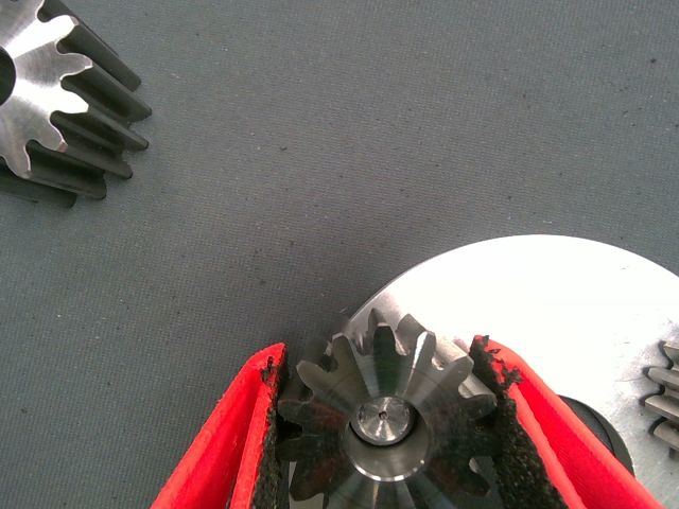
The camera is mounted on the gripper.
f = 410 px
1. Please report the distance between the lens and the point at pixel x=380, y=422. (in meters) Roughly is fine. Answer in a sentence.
Measured from the camera, the point at pixel x=380, y=422 is 0.08 m away.
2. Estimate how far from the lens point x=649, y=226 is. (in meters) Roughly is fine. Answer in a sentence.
In this image, the depth of point x=649, y=226 is roughly 0.12 m.
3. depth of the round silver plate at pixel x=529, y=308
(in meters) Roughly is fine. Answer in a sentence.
Judging by eye, the round silver plate at pixel x=529, y=308 is 0.11 m from the camera.
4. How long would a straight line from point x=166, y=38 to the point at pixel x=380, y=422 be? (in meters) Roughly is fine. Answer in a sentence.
Measured point to point, point x=166, y=38 and the point at pixel x=380, y=422 are 0.12 m apart.
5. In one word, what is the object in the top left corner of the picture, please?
Gear
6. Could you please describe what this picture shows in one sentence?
A gripper with red fingers holds a metal gear over the edge of a round silver plate on a dark grey surface, with another gear at the upper left and part of one at the right edge.
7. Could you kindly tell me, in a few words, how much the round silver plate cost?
The photo can't show its price.
